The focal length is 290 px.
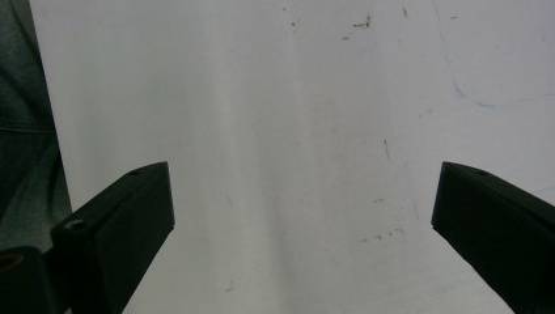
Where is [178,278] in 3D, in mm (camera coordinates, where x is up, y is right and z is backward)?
(-88, -71, -205)

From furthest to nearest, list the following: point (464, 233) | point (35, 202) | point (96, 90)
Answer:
point (35, 202), point (96, 90), point (464, 233)

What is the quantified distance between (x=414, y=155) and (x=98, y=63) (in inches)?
9.58

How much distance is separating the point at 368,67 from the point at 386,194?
9.7cm

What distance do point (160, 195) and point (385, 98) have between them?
0.598ft

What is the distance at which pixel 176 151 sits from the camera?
20.7cm

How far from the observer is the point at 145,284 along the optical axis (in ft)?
0.667

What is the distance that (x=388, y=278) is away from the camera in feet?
0.696

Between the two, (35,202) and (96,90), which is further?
(35,202)

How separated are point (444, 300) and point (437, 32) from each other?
0.205 m

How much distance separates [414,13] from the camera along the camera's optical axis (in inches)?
8.57

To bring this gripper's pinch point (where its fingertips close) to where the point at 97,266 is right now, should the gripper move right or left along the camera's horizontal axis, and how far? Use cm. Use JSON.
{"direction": "left", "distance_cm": 4.7}

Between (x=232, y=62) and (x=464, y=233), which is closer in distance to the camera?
(x=464, y=233)

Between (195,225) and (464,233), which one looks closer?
(464,233)

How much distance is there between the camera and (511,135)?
219 millimetres

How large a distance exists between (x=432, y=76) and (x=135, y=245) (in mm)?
228

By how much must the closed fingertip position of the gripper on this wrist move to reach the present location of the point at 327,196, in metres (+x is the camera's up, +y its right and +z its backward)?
(-0.023, 0.029, -0.099)

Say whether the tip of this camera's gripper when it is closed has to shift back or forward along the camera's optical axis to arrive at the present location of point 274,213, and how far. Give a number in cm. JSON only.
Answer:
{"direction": "forward", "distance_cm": 9.7}

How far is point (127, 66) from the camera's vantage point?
207 mm

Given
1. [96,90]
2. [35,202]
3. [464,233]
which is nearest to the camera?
[464,233]

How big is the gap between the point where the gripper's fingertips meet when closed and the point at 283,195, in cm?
10.0

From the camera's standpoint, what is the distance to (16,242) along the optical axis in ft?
0.978

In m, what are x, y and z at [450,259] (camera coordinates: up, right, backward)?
(-0.078, 0.132, -0.215)

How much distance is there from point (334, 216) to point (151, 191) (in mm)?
155

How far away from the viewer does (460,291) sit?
0.704 ft

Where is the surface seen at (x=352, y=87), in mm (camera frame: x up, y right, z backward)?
(53, 57, -214)

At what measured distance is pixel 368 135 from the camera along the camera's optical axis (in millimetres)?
214
